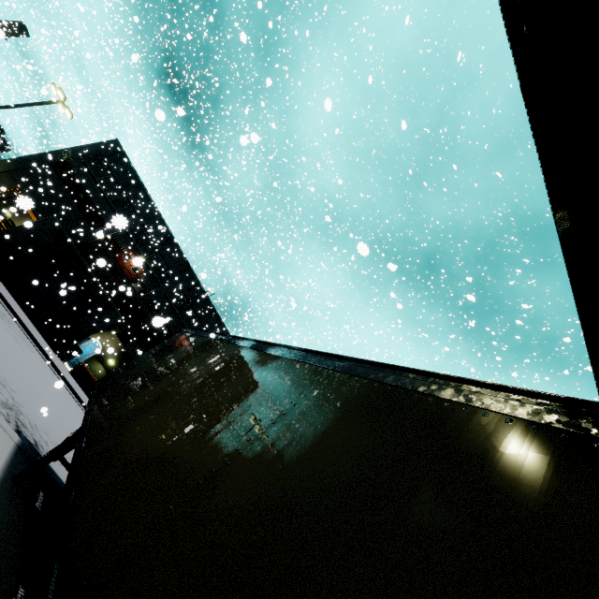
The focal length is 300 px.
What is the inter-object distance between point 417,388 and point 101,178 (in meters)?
38.9

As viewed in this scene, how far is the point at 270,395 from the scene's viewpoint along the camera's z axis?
10.1 feet

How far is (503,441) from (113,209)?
38180mm

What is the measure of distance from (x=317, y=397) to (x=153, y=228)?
36.6 meters

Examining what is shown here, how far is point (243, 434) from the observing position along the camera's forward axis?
8.71 ft

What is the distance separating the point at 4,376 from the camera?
8.97 m

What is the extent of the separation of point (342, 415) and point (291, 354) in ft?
5.10

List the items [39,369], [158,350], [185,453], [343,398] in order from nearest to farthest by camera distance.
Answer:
1. [343,398]
2. [185,453]
3. [158,350]
4. [39,369]

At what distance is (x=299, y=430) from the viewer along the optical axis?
7.71 feet

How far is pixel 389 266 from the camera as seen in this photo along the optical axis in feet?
17.1

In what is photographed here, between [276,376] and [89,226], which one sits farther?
[89,226]

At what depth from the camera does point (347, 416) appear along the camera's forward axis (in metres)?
2.26

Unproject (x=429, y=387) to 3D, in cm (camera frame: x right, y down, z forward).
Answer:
(92, 62, 212)

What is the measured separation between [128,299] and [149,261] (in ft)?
15.5

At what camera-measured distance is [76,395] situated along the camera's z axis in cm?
1875

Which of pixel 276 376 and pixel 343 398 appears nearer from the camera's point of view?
pixel 343 398

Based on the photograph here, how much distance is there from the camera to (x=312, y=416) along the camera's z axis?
244cm

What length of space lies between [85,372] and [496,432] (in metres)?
27.6

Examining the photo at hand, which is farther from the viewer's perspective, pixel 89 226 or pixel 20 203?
pixel 89 226

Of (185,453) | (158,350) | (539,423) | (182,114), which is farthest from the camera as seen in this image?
(158,350)

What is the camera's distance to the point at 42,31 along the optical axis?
1584 centimetres

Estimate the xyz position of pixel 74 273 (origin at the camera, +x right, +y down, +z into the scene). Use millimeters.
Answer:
(-17415, -1991, 23172)

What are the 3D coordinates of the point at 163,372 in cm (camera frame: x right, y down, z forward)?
(-268, 143, 589)
